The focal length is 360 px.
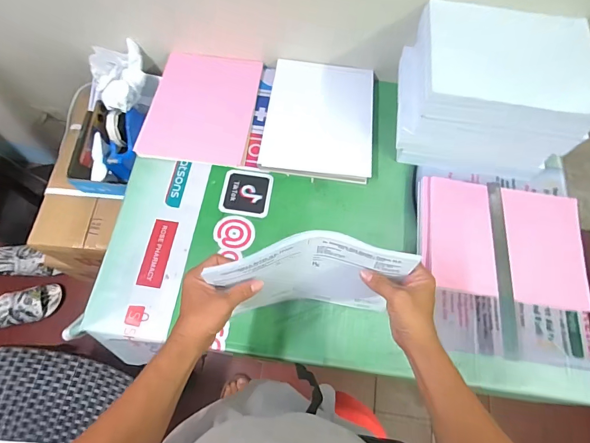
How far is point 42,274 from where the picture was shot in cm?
129.6

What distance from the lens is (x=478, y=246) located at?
677mm

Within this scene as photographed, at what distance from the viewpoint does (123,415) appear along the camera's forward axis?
14.13 inches

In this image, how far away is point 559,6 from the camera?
30.94 inches

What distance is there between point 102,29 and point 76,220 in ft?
2.464

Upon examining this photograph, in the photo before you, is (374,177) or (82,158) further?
(82,158)

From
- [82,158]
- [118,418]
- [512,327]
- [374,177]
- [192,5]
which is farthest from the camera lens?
[192,5]

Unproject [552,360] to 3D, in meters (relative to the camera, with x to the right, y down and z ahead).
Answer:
(0.441, 0.239, 0.623)

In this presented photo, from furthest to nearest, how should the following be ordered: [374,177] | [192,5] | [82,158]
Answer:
[192,5] → [82,158] → [374,177]

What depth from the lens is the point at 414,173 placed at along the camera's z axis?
2.508ft

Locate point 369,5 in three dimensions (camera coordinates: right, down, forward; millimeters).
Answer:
(208, -602, 1016)

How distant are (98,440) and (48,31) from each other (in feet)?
4.319

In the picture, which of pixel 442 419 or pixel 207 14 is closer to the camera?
pixel 442 419

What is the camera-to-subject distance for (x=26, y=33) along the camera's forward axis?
1.151 meters

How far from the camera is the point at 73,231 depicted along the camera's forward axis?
0.846 metres

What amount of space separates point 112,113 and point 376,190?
61.2 centimetres

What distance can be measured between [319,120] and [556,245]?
1.732ft

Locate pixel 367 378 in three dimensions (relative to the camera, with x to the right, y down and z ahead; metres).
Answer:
(0.258, 0.561, 1.293)

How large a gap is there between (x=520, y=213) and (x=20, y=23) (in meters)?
1.496

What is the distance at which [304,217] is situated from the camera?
0.702m

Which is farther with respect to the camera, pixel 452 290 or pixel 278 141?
pixel 278 141

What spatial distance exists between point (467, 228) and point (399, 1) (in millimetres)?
664

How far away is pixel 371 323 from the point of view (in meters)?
0.628
